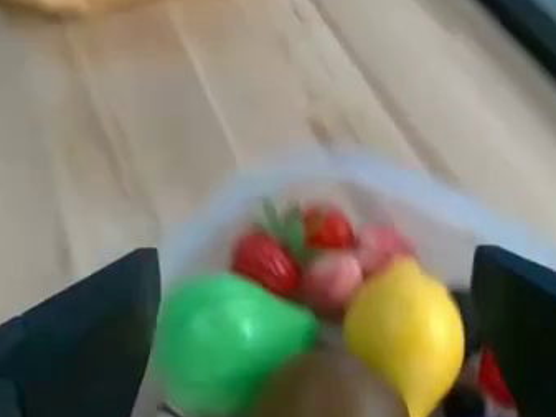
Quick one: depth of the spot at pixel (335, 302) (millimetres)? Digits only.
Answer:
210
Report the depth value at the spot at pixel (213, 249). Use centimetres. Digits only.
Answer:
21.7
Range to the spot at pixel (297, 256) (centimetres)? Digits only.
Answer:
21.9
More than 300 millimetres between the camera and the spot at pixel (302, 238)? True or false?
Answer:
False.
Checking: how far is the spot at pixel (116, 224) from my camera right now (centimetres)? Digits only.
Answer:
26.5
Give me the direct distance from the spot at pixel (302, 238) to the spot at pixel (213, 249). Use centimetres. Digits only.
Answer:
3.6
